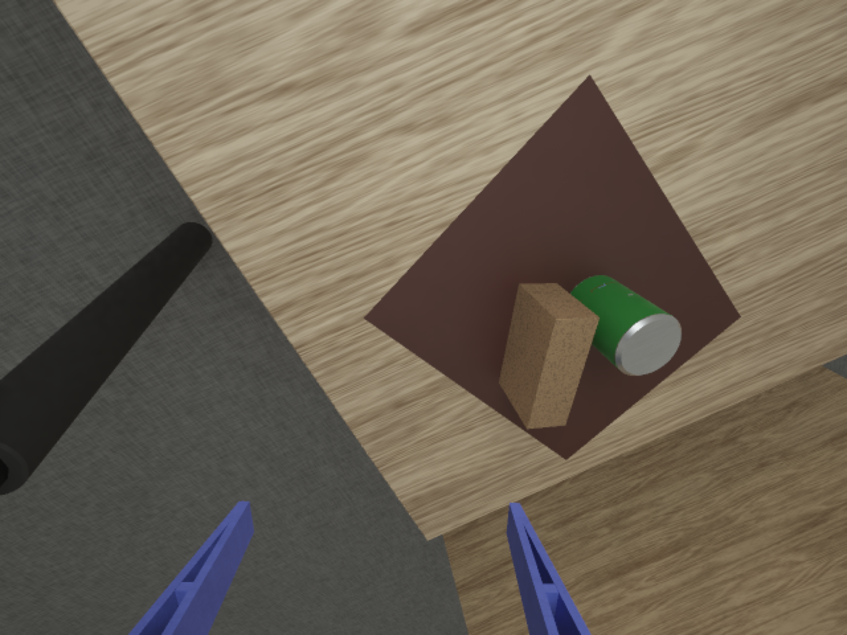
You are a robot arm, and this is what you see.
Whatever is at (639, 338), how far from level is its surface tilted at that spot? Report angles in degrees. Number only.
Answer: 1
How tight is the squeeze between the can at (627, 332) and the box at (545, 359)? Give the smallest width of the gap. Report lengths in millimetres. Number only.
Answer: 16
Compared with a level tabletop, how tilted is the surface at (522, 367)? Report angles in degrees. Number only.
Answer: 90
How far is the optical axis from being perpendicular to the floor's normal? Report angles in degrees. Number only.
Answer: 59
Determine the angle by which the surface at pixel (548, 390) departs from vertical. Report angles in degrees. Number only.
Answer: 90
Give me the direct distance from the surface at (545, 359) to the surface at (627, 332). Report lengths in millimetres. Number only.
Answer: 82
